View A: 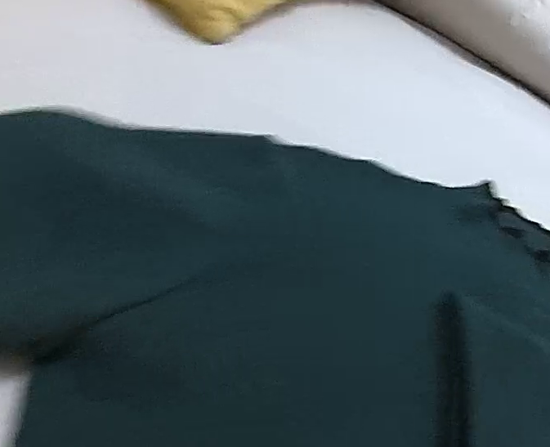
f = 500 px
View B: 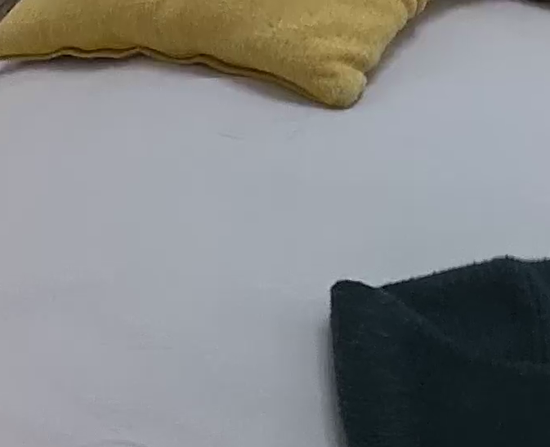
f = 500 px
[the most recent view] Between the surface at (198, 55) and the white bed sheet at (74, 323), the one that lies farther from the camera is the surface at (198, 55).
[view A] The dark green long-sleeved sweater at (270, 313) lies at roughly 20.4 centimetres from the camera.
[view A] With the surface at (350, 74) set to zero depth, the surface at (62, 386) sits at -28.2 centimetres.
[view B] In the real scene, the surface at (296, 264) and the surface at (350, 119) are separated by 11.5 centimetres, point to point.
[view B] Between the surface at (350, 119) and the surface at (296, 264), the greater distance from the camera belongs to the surface at (350, 119).
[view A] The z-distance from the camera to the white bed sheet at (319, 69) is 42.0 centimetres.
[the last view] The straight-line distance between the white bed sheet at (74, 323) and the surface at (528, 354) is 15.3 centimetres.
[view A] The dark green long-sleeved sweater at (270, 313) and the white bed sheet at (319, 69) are 27.7 centimetres apart.
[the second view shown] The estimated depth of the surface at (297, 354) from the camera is 14.7 centimetres.
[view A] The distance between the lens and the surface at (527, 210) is 38.4 centimetres.
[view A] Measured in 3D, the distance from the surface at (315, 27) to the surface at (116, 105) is 28.1 centimetres.
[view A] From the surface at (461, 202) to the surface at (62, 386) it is 27.9 centimetres.
